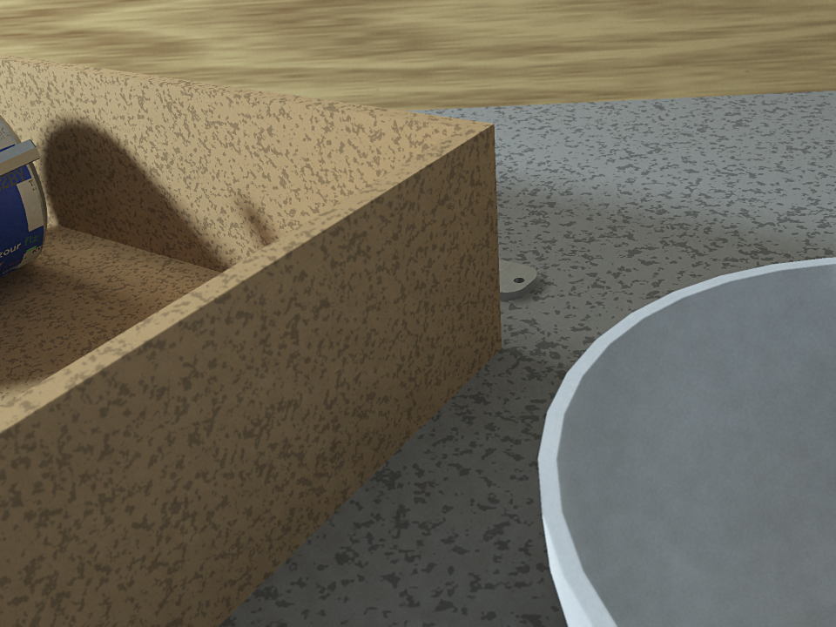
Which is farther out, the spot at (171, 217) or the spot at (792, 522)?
spot at (171, 217)
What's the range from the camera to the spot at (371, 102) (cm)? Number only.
74.6
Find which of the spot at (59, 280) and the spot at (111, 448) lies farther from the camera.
spot at (59, 280)
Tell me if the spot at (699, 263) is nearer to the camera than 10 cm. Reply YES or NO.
NO
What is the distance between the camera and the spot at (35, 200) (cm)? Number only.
33.1
